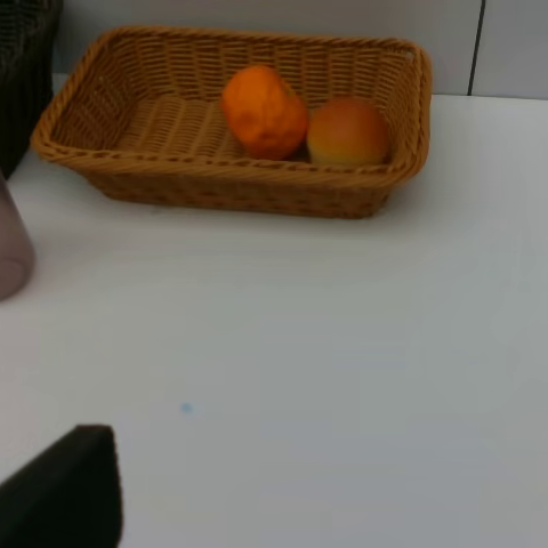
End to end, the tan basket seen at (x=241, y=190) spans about 0.30 m.
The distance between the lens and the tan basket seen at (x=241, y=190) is 0.52 m.
